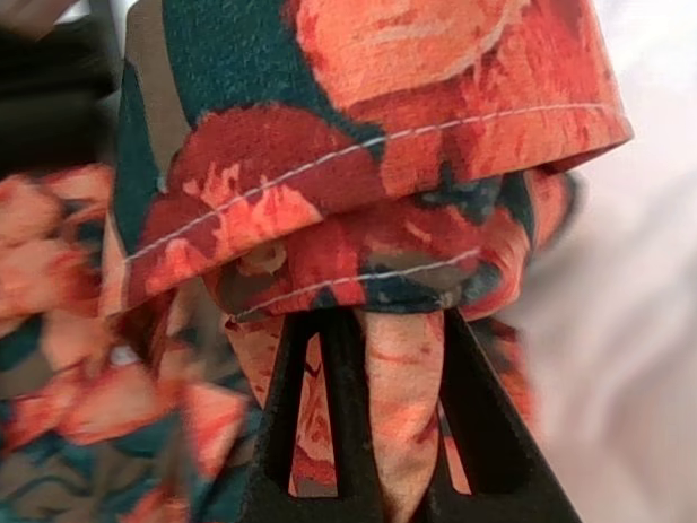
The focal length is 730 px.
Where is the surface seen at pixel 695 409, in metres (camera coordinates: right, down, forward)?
(0.128, 0.055, 0.273)

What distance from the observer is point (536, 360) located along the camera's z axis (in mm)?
305

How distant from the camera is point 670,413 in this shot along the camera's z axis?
0.903ft

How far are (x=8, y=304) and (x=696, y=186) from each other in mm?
371

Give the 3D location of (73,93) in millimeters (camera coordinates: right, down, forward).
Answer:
(-99, -61, 258)

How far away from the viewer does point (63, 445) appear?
0.38 m

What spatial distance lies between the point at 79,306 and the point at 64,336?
0.02 m

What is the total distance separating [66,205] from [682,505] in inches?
14.91

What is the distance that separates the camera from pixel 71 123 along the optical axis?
261 mm

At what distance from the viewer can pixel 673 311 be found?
0.29m

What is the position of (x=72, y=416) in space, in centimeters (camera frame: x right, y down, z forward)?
(-15.3, 8.5, 38.9)

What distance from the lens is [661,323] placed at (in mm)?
293

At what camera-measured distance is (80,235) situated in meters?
0.43

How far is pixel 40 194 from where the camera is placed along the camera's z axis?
46.6cm

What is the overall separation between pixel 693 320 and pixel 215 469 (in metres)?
0.20

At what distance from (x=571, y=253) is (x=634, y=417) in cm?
7.7

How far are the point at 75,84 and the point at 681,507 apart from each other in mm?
264

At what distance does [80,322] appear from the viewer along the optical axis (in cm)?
41.2
